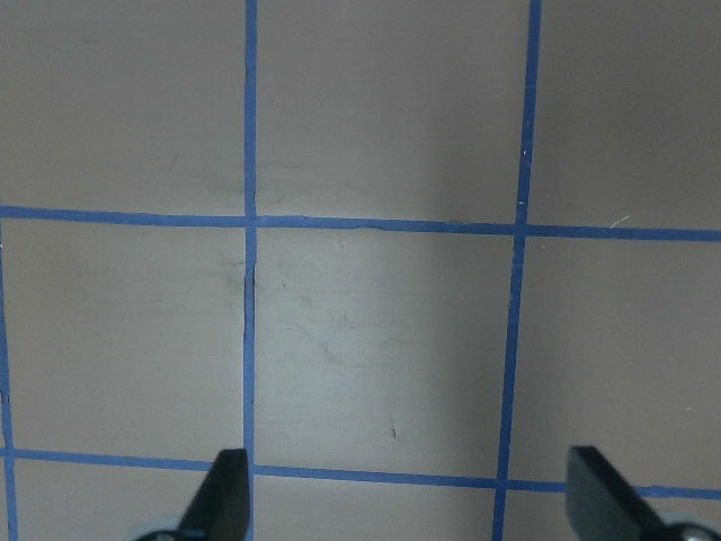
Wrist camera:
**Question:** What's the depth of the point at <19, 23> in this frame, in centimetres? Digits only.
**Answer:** 46.2

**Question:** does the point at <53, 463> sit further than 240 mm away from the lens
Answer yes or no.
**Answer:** Yes.

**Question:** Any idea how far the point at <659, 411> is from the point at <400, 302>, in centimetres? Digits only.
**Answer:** 25.7

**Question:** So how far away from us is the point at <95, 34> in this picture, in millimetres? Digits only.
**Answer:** 460

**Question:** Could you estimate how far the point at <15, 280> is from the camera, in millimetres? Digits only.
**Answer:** 492

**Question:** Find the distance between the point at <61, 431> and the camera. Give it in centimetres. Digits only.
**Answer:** 50.9

